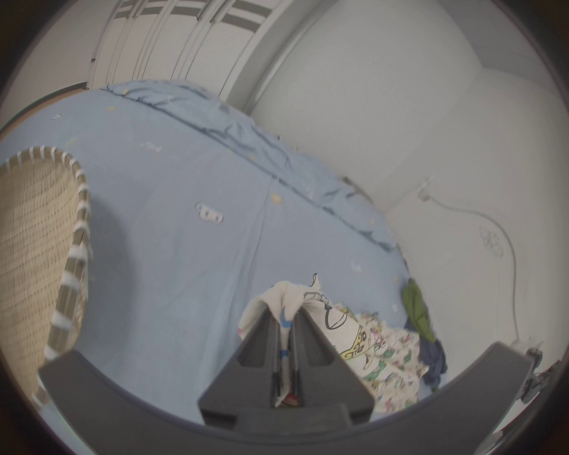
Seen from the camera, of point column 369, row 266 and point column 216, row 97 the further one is point column 216, row 97.
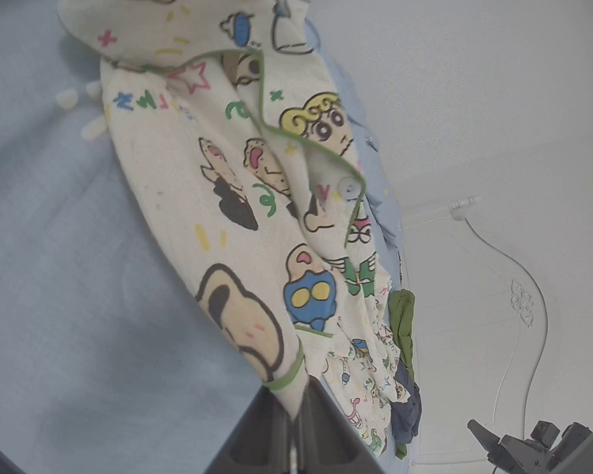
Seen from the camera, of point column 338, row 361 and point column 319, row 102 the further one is point column 338, row 361.
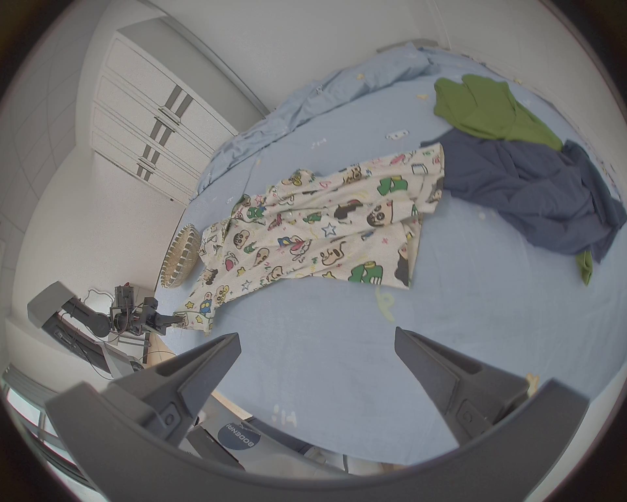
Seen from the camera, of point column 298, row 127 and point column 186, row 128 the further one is point column 186, row 128.
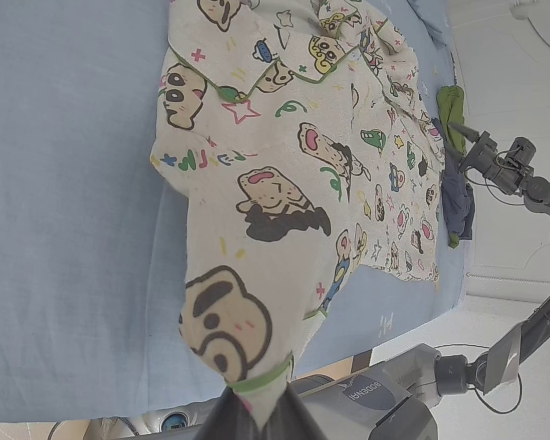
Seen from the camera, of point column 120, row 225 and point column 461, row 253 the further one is point column 461, row 253.
